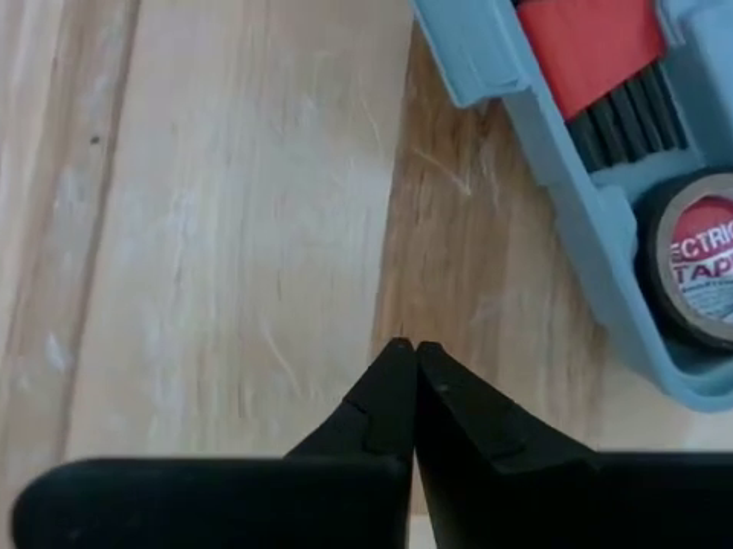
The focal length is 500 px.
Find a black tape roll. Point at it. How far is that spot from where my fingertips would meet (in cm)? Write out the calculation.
Where the fingertips would meet: pixel (418, 366), depth ≈ 11.0 cm
Black tape roll: pixel (729, 276), depth ≈ 12.2 cm
Forward = object depth − fingertip depth = 12.2 − 11.0 = 1.2 cm
Right of the fingertips ≈ 7.9 cm
Down from the fingertips ≈ -2.0 cm
Straight-line distance = √(forward² + right² + down²) = √(1.2² + 7.9² + (-2.0)²) = 8.2 cm
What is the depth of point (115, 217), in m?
0.125
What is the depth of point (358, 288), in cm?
13.0
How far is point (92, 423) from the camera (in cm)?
12.1
